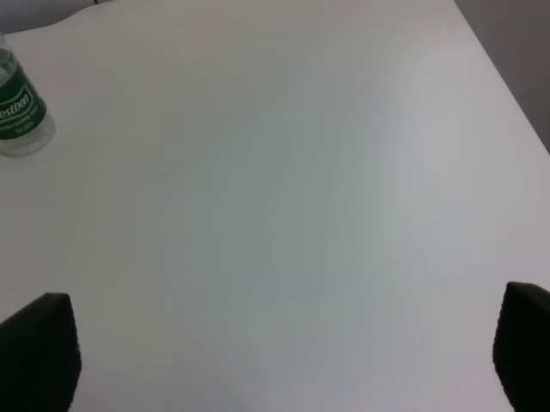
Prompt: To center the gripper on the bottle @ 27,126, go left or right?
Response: Should be left.

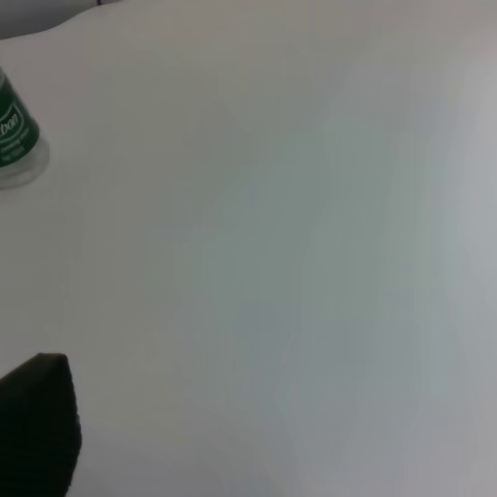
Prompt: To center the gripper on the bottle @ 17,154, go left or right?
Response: Should be left.

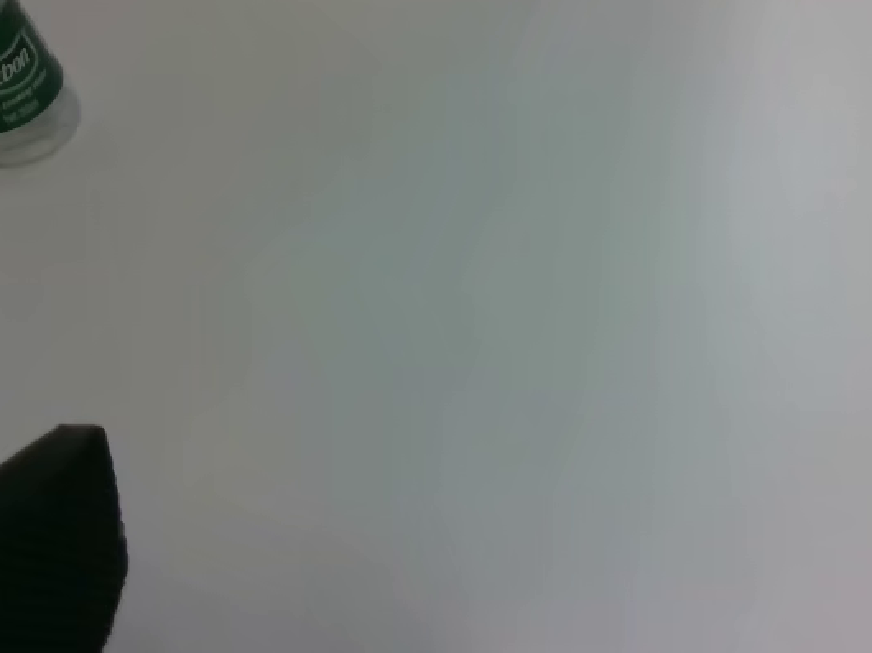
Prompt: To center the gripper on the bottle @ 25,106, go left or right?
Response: Should be left.

